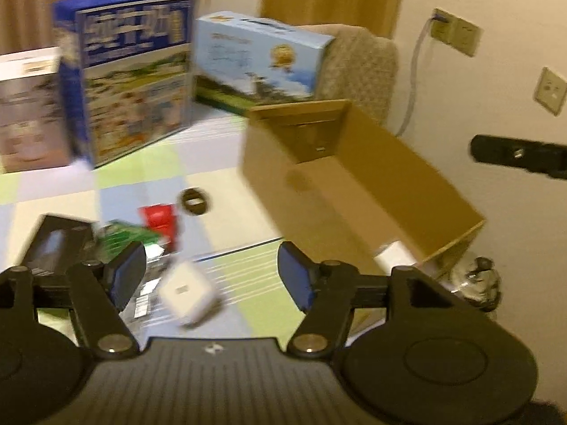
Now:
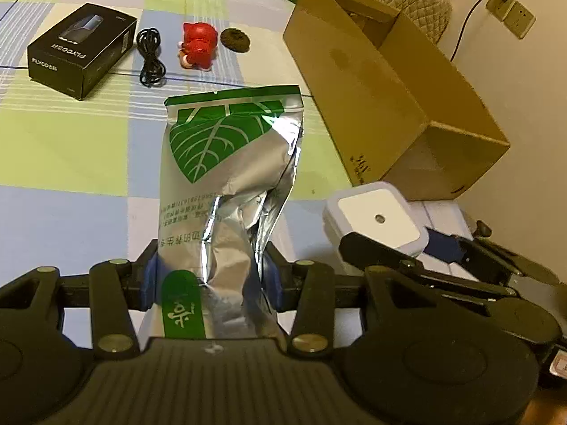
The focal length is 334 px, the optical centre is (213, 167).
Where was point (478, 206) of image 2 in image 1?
hidden
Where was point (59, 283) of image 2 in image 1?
on the gripper
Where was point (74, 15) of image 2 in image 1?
[37, 237]
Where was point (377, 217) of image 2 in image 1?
hidden
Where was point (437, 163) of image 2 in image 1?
hidden
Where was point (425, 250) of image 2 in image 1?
hidden
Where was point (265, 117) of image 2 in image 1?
hidden
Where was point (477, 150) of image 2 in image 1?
[451, 252]
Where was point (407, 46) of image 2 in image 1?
[364, 137]
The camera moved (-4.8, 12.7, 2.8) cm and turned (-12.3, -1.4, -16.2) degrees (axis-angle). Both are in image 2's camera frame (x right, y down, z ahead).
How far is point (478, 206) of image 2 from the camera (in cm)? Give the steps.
Match in image 1: hidden, so can't triangulate
Estimated depth ≈ 72.2 cm
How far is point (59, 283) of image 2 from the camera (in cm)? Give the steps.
Match in image 1: it moves with the camera, so can't triangulate
Estimated depth ≈ 8.5 cm
